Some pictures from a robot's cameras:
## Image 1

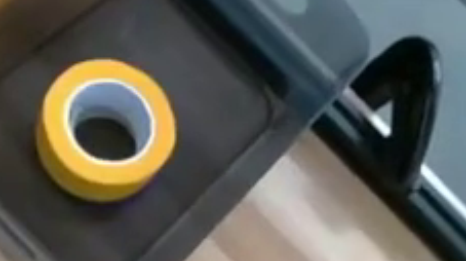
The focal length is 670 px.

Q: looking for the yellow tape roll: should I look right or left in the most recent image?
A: left
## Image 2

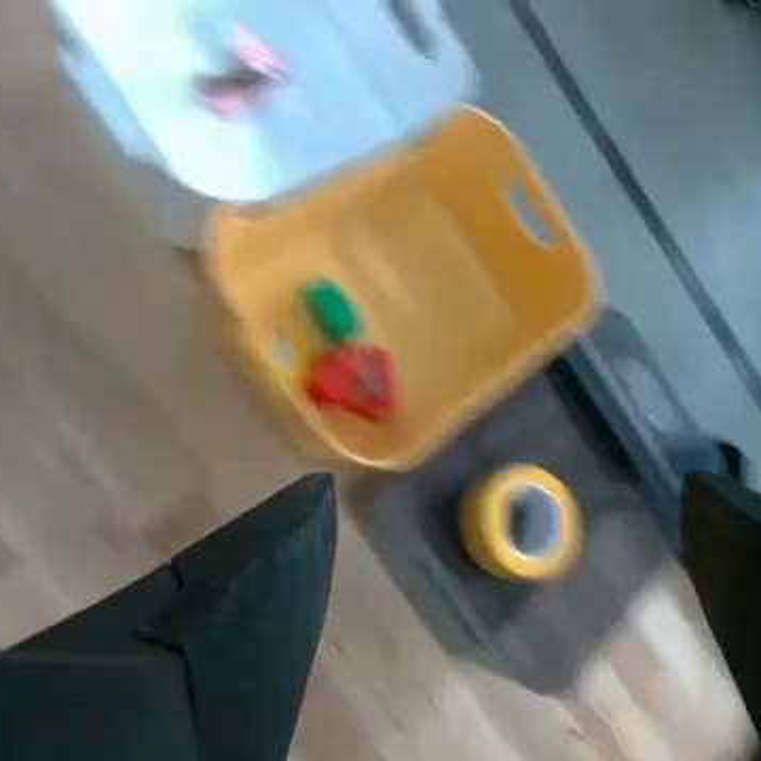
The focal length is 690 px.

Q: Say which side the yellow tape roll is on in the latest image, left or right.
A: right
